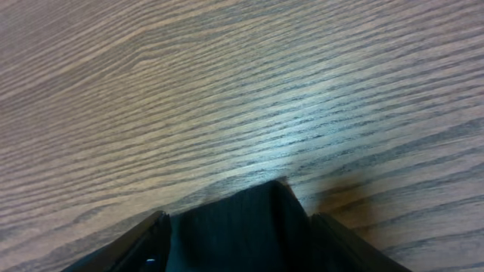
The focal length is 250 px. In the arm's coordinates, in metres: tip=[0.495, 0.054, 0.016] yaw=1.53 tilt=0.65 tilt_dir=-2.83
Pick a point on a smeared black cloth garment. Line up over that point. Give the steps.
Smeared black cloth garment: at (251, 233)
Where the gripper would land: (250, 217)
Gap right in the picture ≈ 0.000 m
Gap up in the picture ≈ -0.007 m
Picture right, in the arm's axes = (cos(yaw), sin(yaw)) = (cos(1.53), sin(1.53)) = (0.041, 0.999)
Picture up, in the arm's axes = (-sin(yaw), cos(yaw)) = (-0.999, 0.041)
Move = gap right * picture right + gap up * picture up = 0.000 * (0.041, 0.999) + (-0.007) * (-0.999, 0.041) = (0.007, 0.000) m
New position = tip + move = (0.495, 0.054) + (0.007, 0.000) = (0.502, 0.054) m
Length of the move = sqrt(0.007^2 + 0.000^2) = 0.007 m
Lined up to begin with (within 0.02 m)? 0.007 < 0.02, so yes
